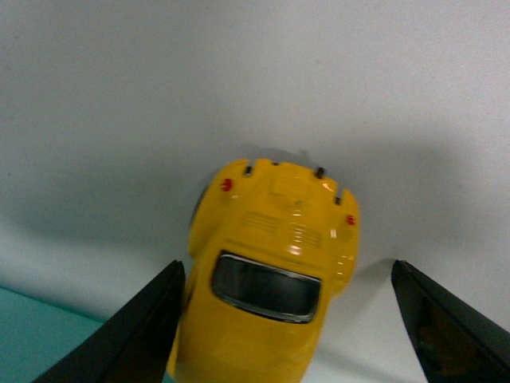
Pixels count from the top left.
- How much lateral travel brings the tool tip in line with the toy at 273,243? In metres, please. Use signs: + is left.
= 0.004
- How far is the toy at 273,243 from me, looking through this camera? In metres, please.
= 0.077
- The toy at 273,243 relative to the end effector axis, up/down, as seen from the wrist camera? In metres, please. Positive means down.
= -0.021
